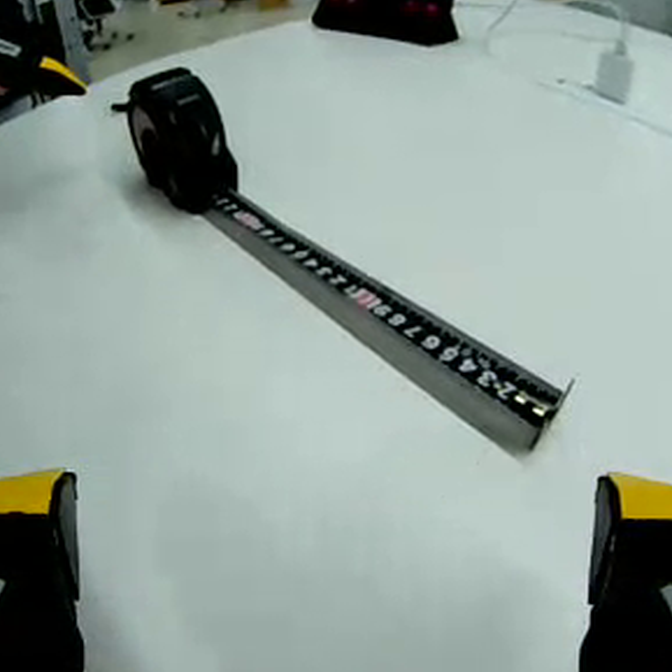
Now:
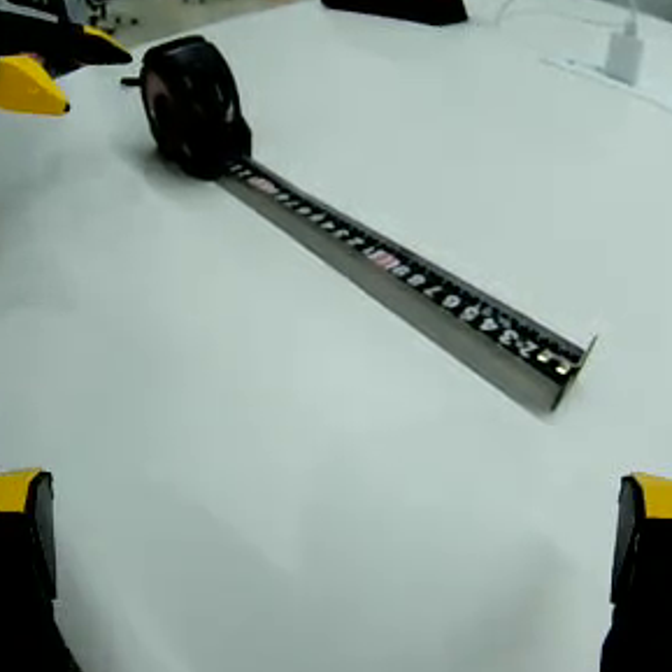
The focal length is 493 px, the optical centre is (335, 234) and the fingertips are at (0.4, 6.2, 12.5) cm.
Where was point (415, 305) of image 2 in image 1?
[395, 345]
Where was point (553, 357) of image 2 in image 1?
[530, 399]
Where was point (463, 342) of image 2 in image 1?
[442, 383]
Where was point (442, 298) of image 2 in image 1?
[422, 339]
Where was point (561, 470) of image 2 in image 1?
[539, 509]
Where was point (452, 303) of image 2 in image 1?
[431, 344]
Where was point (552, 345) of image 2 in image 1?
[530, 386]
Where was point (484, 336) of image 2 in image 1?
[463, 377]
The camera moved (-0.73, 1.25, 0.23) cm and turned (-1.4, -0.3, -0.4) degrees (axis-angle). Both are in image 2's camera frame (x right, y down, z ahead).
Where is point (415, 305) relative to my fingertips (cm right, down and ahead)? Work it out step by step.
Same point in image 1: (395, 345)
Lens distortion: small
Without the rotation = (395, 345) rotated by (1.4, 0.3, 0.4) degrees = (397, 333)
Disparity in y = 333 - 305 = 28 px
Pixels from centre = 333 - 234 = 99 px
Depth = (focal length · move down - pixels from centre · move ahead) / disparity = (493 · 1.25 - 99 · 0.23) / 28 = (616.25 - 22.77) / 28 = 593.48 / 28 = 21.2 cm
Right of the camera = (x - centre x) · depth / focal length = (415 - 335) · 21.2 / 493 = 3.4 cm
Down from the camera = (y - centre y) · depth / focal length = (305 - 234) · 21.2 / 493 = 3.1 cm
Offset = (right, down, depth) - fingertips = (3.4, 3.1, 21.2) - (0.4, 6.2, 12.5) = (3.0, -3.1, 8.7) cm
Would closing now pinch that exact spot? no
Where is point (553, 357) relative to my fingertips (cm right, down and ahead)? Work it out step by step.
Same point in image 1: (530, 399)
Lens distortion: too large to triangulate
Estimated depth ≈ 17.1 cm
Right of the camera ≈ 8.3 cm
Down from the camera ≈ 4.7 cm
Offset = (right, down, depth) - fingertips = (8.3, 4.7, 17.1) - (0.4, 6.2, 12.5) = (7.9, -1.5, 4.6) cm
Would closing now pinch that exact spot? no
